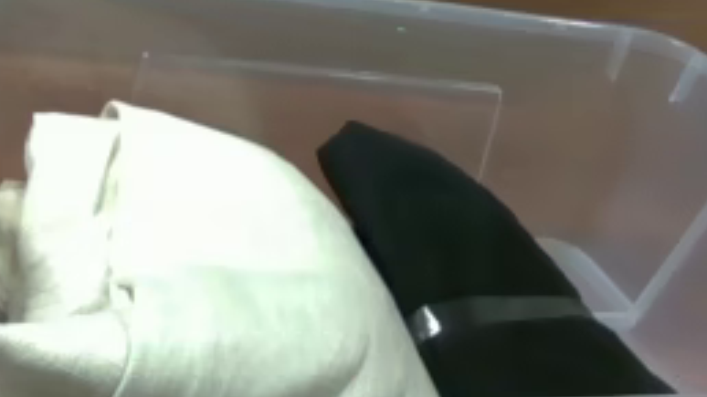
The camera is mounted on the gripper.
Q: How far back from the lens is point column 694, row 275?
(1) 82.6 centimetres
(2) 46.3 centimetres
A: 2
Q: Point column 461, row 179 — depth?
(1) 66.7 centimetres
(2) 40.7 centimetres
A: 2
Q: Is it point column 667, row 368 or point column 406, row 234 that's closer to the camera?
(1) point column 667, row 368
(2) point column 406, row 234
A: 2
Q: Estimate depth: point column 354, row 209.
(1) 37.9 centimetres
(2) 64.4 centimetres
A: 1
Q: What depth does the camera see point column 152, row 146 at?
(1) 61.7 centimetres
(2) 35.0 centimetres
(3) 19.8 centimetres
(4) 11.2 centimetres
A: 2
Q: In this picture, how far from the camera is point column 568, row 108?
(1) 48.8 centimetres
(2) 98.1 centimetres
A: 1
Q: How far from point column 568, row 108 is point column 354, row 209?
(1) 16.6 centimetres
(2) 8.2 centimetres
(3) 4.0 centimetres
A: 1
